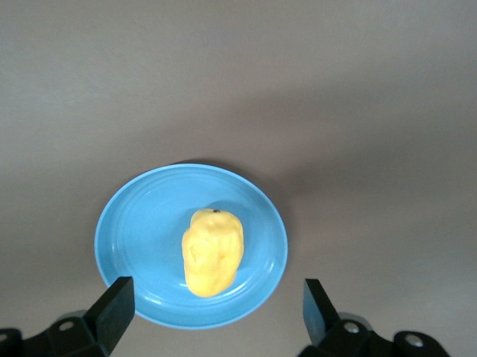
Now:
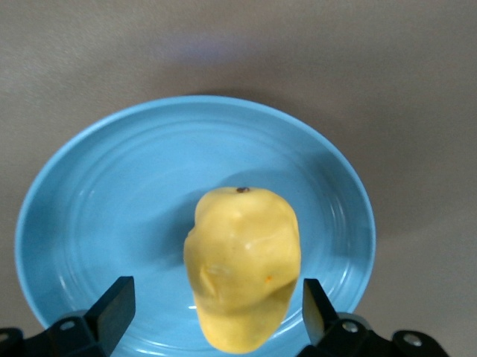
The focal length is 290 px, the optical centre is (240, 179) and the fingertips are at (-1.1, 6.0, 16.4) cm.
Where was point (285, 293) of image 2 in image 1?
[231, 266]
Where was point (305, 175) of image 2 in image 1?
[251, 207]
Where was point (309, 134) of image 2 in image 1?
[252, 188]
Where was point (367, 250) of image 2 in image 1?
[282, 251]
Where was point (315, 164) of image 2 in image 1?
[256, 202]
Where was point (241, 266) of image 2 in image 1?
[210, 249]
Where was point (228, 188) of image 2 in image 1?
[209, 209]
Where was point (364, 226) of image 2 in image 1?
[281, 239]
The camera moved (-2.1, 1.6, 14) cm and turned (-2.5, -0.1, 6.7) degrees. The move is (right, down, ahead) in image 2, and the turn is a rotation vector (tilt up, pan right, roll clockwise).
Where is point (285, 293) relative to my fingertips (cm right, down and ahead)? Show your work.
Same point in image 1: (231, 266)
Lens distortion: small
With the camera's turn undone = (231, 266) rotated by (2.5, 0.1, -6.7) degrees = (241, 253)
Shift in x = 241 − 285 = -44 px
Pixels from centre = 241 − 240 = 1 px
Depth = (focal length × move right − pixels from centre × move ahead) / shift = (290 × (-2.1) − 1 × 14) / (-44) = (-609 − 14) / (-44) = -623 / (-44) = 14.2 cm
Right of the camera = (x − centre x) × depth / focal length = (285 − 240) × 14.2 / 290 = 2.2 cm
Down from the camera = (y − centre y) × depth / focal length = (293 − 179) × 14.2 / 290 = 5.6 cm
From the fingertips = (right, down, depth) − fingertips = (2.2, 5.6, 14.2) − (-1.1, 6.0, 16.4) = (3.3, -0.4, -2.2) cm
Between the fingers? maybe
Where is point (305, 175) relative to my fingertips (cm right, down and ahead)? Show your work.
Same point in image 1: (251, 207)
Lens distortion: small
With the camera's turn undone = (251, 207) rotated by (2.5, 0.1, -6.7) degrees = (254, 193)
Shift in x = 254 − 305 = -51 px
Pixels from centre = 254 − 240 = 14 px
Depth = (focal length × move right − pixels from centre × move ahead) / shift = (290 × (-2.1) − 14 × 14) / (-51) = (-609 − 196) / (-51) = -805 / (-51) = 15.8 cm
Right of the camera = (x − centre x) × depth / focal length = (305 − 240) × 15.8 / 290 = 3.5 cm
Down from the camera = (y − centre y) × depth / focal length = (175 − 179) × 15.8 / 290 = -0.2 cm
From the fingertips = (right, down, depth) − fingertips = (3.5, -0.2, 15.8) − (-1.1, 6.0, 16.4) = (4.6, -6.2, -0.6) cm
Between the fingers? no
